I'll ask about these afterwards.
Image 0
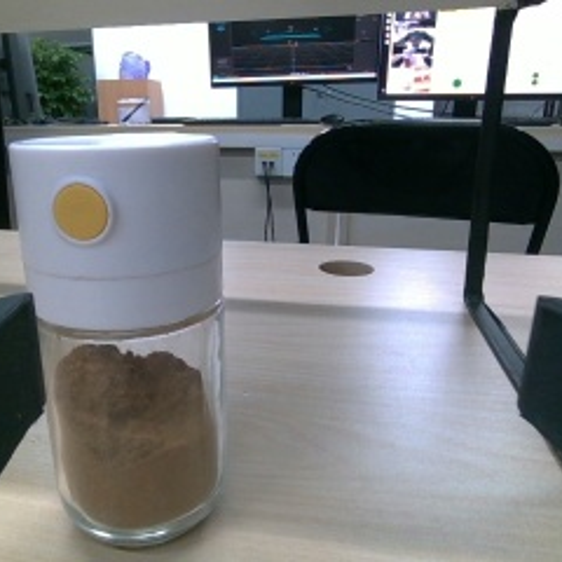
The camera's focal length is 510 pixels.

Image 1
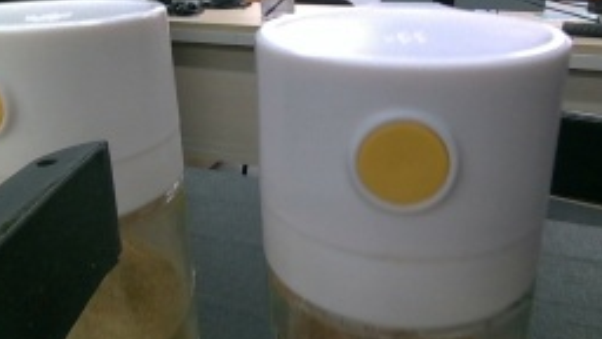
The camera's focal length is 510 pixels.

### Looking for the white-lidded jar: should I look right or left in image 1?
right

